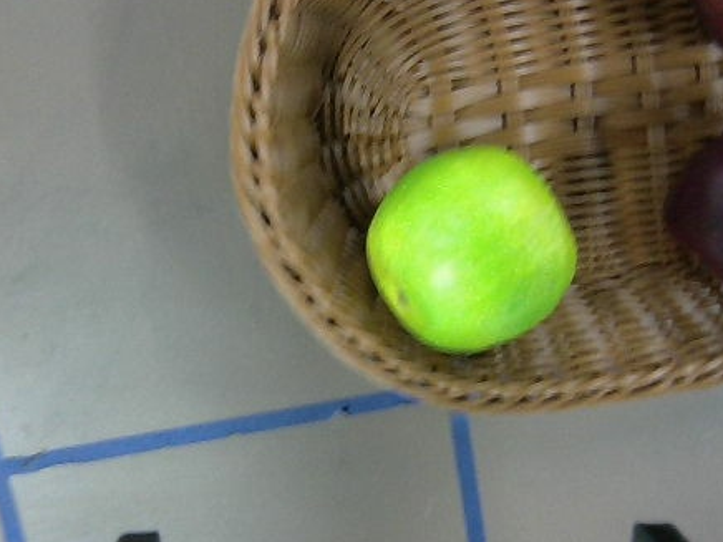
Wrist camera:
Between the spot at pixel (402,522) and the spot at pixel (475,203), the one that comes first in depth is the spot at pixel (475,203).
Of the two, the spot at pixel (713,431) and the spot at pixel (679,9), the farther is the spot at pixel (713,431).
By my estimate, the spot at pixel (216,315) is 39.2 cm from the camera.
From the lens, the spot at pixel (213,9) is about 36.2 cm away.
The estimated depth of the spot at pixel (203,463) from the camera is 40.7 cm.
Measured point to point, the spot at pixel (713,431) and the spot at pixel (203,463) are 27.5 cm apart.
